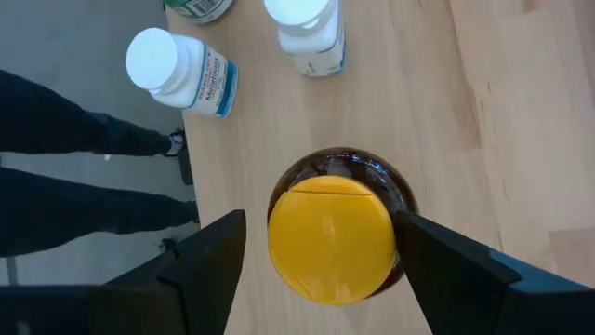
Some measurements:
Which is at a greater distance from the camera, the spot at (590, 171) or the spot at (157, 163)? The spot at (157, 163), I'd say.
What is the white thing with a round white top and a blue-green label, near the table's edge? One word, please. Bottle
Between the spot at (138, 94) and the spot at (361, 228), which is at greater depth? That would be the spot at (138, 94).
Please tell me the depth of the yellow cap near (332, 236) as seen from the camera. The yellow cap near (332, 236) sits about 0.099 meters away.
How far does the spot at (156, 176) lie from the point of view of this shot? The spot at (156, 176) sits about 1.330 meters away.
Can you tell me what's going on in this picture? Black gripper fingers are positioned around a dark container with an orange-yellow lid on a wooden table, with white bottles nearby and someone's legs visible beside the table.
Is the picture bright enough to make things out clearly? Yes, the tabletop is well lit and the objects on it are easy to see.
